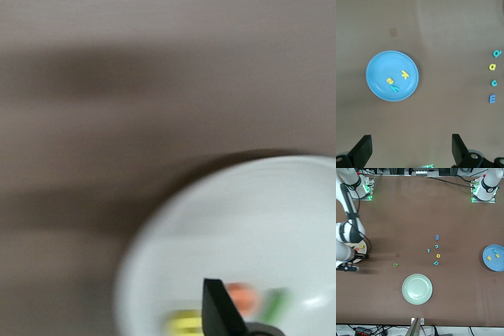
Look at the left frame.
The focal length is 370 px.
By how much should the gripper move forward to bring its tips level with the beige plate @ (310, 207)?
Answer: around 83 mm
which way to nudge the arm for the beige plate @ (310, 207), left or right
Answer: right
